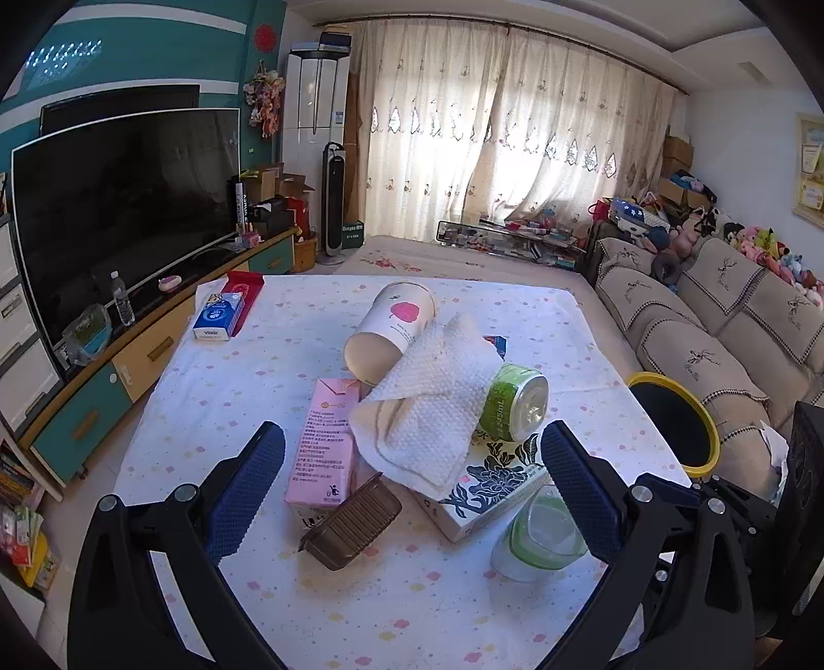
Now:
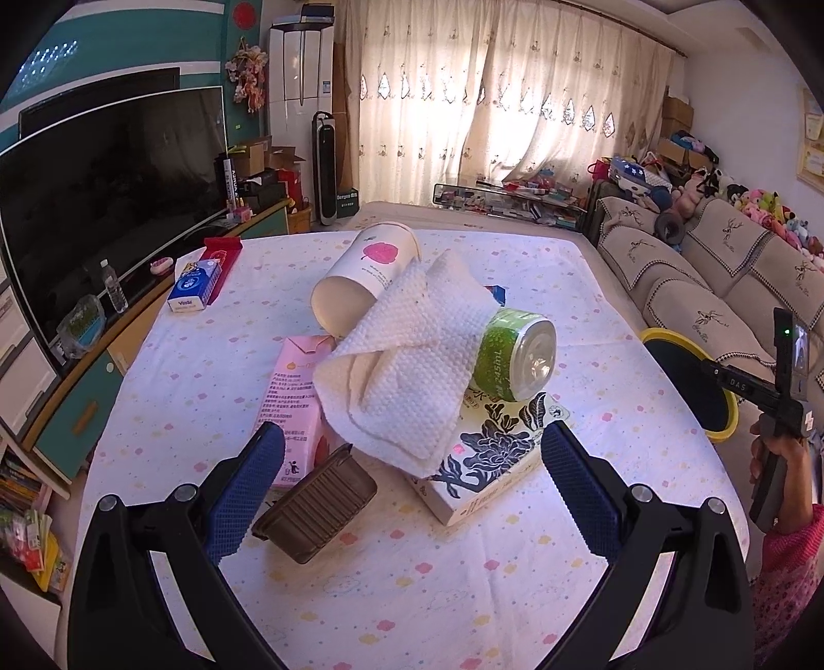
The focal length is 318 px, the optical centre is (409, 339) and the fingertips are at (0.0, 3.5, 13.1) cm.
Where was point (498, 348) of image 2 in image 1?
[501, 398]
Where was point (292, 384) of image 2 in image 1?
[327, 421]
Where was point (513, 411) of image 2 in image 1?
[510, 448]
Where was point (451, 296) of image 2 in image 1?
[464, 352]
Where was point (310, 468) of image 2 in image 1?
[347, 491]
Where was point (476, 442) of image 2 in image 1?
[479, 474]
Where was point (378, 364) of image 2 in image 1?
[401, 407]
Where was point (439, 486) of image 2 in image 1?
[449, 508]
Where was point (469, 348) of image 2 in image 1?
[478, 398]
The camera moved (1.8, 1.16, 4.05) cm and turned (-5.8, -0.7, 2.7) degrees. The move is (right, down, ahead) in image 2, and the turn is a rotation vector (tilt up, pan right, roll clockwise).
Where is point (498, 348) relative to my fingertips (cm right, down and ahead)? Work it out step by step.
Same point in image 1: (501, 398)
Lens distortion: too large to triangulate
Depth ≈ 17.2 cm
Right of the camera ≈ 5.0 cm
Down from the camera ≈ 0.5 cm
Offset = (right, down, depth) - fingertips = (5.0, 0.5, 17.2) - (0.0, 3.5, 13.1) = (5.0, -3.0, 4.1) cm
Would closing now pinch that exact spot? no
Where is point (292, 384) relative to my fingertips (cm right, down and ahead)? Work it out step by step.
Same point in image 1: (327, 421)
Lens distortion: small
Without the rotation = (327, 421) rotated by (5.8, 0.7, -2.7) degrees = (336, 391)
Disparity in x = 336 - 292 = 44 px
Pixels from centre = 336 - 409 = -73 px
Depth = (focal length * move right - pixels from centre * move ahead) / disparity = (318 * 1.8 - (-73) * 4.05) / 44 = (572.4 - (-295.65)) / 44 = 868.05 / 44 = 19.7 cm
Right of the camera ≈ -7.6 cm
Down from the camera ≈ 3.0 cm
Offset = (right, down, depth) - fingertips = (-7.6, 3.0, 19.7) - (0.0, 3.5, 13.1) = (-7.6, -0.5, 6.6) cm
Would closing now pinch that exact spot? no
